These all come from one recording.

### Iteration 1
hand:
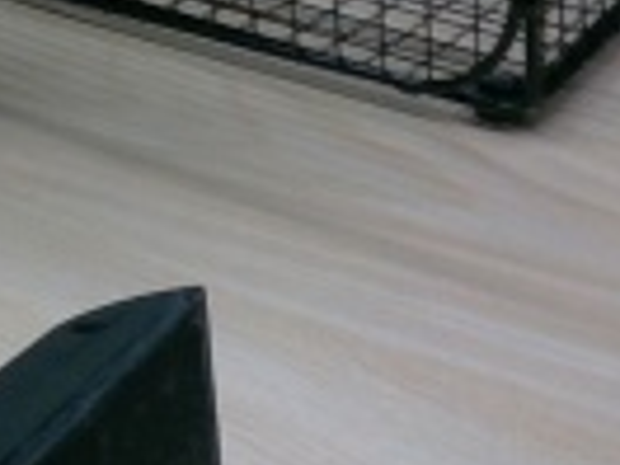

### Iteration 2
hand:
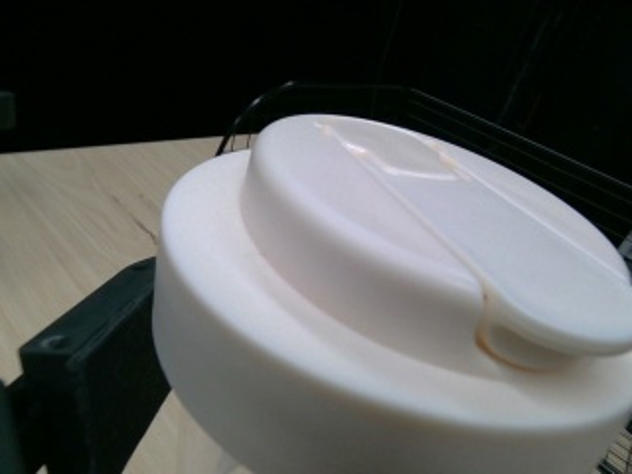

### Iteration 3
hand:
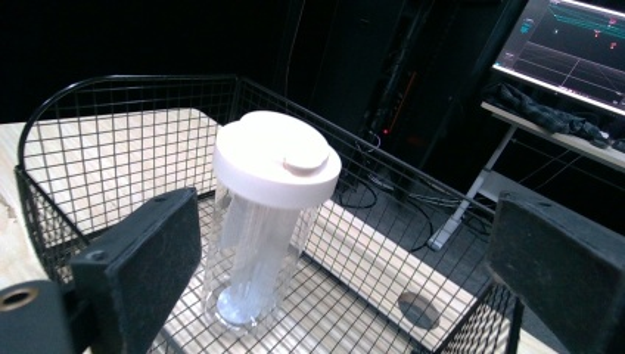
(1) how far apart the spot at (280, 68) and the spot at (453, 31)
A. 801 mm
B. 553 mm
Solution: A
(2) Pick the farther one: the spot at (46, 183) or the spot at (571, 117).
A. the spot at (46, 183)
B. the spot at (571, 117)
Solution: B
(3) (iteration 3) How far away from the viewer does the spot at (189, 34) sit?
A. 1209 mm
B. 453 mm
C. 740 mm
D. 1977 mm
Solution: A
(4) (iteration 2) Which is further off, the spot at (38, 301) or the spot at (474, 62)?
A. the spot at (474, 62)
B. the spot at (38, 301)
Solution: A
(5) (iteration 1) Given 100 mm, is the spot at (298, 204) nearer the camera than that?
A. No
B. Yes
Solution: A
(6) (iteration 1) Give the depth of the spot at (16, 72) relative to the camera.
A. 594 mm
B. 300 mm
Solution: B
